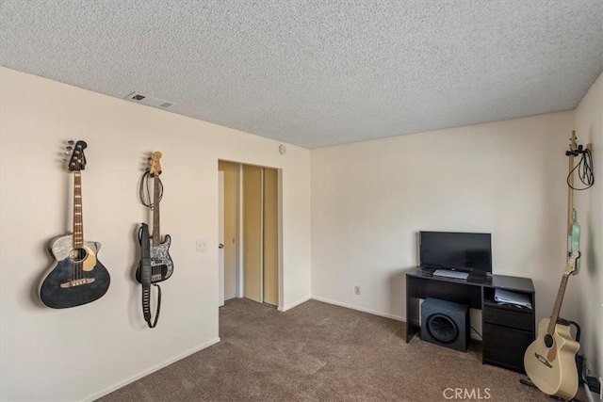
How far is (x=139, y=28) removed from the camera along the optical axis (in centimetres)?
149

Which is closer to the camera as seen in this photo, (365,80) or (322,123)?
(365,80)

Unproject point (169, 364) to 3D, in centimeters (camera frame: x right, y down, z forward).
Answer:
(-126, 156, 275)

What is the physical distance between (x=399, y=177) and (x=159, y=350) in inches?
131

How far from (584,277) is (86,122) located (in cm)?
430

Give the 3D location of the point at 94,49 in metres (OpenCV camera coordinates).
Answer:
(-1.21, -0.89, 1.69)

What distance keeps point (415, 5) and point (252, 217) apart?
151 inches

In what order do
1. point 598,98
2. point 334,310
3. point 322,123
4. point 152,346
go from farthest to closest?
point 334,310 → point 322,123 → point 152,346 → point 598,98

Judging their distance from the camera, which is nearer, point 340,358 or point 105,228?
point 105,228

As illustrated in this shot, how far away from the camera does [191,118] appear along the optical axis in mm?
2994

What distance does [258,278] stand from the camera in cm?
462

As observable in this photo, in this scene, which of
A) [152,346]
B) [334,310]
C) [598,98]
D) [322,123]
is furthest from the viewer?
[334,310]

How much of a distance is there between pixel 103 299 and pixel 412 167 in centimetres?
357

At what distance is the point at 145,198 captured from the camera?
8.61 feet

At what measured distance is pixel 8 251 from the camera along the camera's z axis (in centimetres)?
191

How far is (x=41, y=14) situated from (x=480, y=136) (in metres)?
3.77

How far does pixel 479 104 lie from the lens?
8.68ft

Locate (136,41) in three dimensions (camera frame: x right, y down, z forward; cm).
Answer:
(-92, -89, 161)

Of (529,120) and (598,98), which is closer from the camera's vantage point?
(598,98)

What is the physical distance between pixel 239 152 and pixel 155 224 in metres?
1.35

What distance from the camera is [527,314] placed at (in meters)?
2.56

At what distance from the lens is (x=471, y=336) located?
3.25 meters

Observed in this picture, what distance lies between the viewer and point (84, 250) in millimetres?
2143
